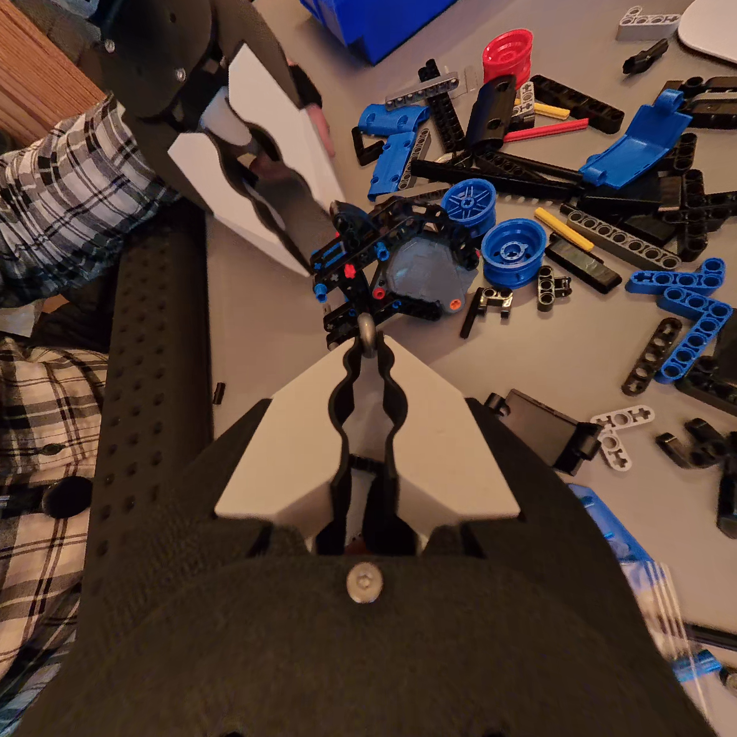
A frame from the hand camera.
Let me know whether the surface at x=590, y=42 is farther from the camera than 40 centimetres. No.
What's the distance to the surface at x=260, y=308 from the camera position (cm)? Approx. 24.3 centimetres.
Depth to the surface at x=661, y=29, please. Give it in cm. Approx. 18.2 centimetres.
How far would I have to move to get from the surface at x=630, y=128 to the surface at x=449, y=479 in a straight line (cm)? Approx. 21.2 centimetres.
Let me check the distance from the surface at x=652, y=474 to the surface at x=465, y=130. Give it in cm. Approx. 24.0 centimetres.
depth of the surface at x=630, y=128 relative to the surface at x=652, y=474, how much more
Give it in cm. Approx. 3.6 centimetres.
Farther one, the surface at x=449, y=479 or the surface at x=465, y=130? The surface at x=465, y=130.
The surface at x=260, y=308 and the surface at x=661, y=29: distance (cm)? Approx. 30.5 centimetres.
